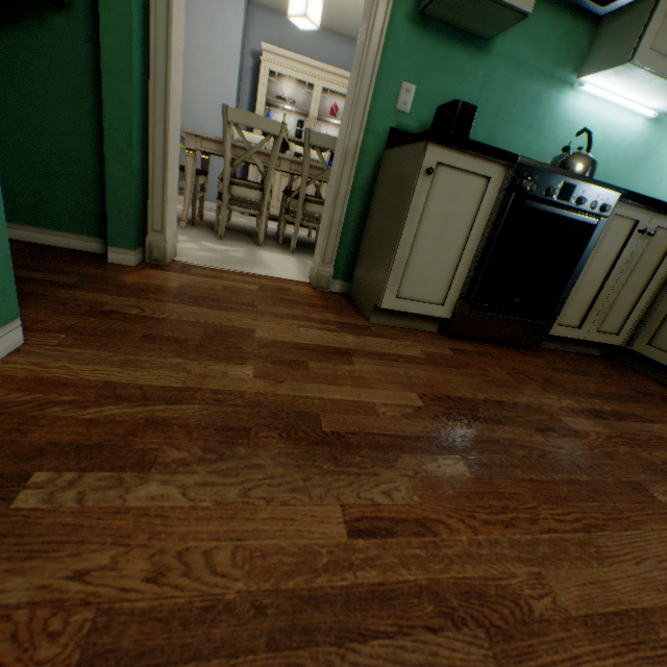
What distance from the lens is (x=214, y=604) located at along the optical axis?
0.48 metres

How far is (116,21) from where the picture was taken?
135 cm

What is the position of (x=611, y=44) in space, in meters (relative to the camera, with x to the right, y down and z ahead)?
(1.42, -1.48, 1.71)

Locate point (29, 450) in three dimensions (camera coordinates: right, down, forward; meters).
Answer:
(-0.58, 0.23, 0.64)

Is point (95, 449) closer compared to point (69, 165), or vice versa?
point (95, 449)

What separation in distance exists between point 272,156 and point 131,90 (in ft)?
4.35

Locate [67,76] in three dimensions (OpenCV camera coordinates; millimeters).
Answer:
(-1191, -1149, 1492)

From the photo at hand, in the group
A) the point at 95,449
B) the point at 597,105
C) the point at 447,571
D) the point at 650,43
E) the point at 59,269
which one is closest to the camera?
the point at 447,571

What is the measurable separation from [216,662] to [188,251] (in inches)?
88.0

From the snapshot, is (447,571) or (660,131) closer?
(447,571)

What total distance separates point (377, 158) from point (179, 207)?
10.2ft

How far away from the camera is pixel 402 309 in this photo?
166cm

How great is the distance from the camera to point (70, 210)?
1704mm

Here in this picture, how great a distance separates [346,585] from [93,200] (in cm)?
203

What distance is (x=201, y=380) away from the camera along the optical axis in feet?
3.17

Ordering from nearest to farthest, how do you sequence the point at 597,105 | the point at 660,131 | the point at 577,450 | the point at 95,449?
the point at 95,449 → the point at 577,450 → the point at 597,105 → the point at 660,131

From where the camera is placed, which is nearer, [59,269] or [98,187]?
[59,269]

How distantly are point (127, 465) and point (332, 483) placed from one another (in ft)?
1.37

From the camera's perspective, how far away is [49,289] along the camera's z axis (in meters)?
1.29

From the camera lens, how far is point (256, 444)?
787 millimetres

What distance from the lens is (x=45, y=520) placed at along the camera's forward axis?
534mm

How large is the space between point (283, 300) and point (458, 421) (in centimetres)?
107

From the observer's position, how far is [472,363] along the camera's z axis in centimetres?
156
